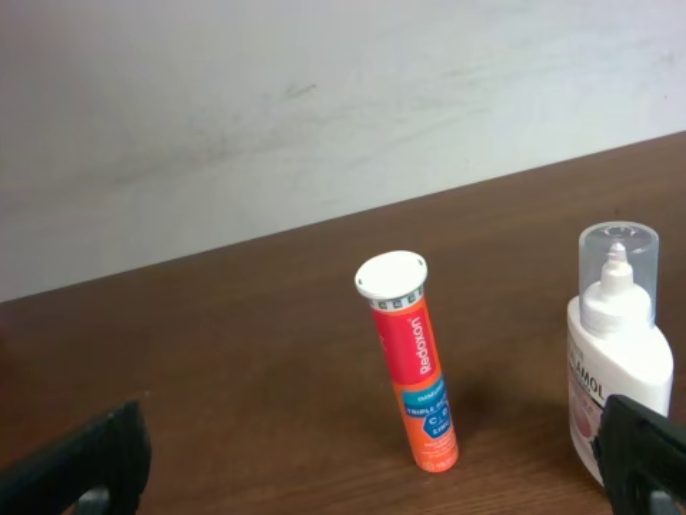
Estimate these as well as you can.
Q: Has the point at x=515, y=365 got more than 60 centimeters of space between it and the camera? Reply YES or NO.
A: NO
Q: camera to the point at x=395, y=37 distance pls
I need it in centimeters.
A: Maybe 54 centimeters.
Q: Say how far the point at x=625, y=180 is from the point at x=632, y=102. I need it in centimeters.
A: About 14 centimeters.
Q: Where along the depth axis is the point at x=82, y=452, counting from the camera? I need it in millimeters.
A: The camera is 78 millimeters from the point at x=82, y=452.
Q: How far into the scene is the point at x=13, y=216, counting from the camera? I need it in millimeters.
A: Depth: 654 millimeters.
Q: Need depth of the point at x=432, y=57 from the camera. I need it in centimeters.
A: Depth: 55 centimeters.
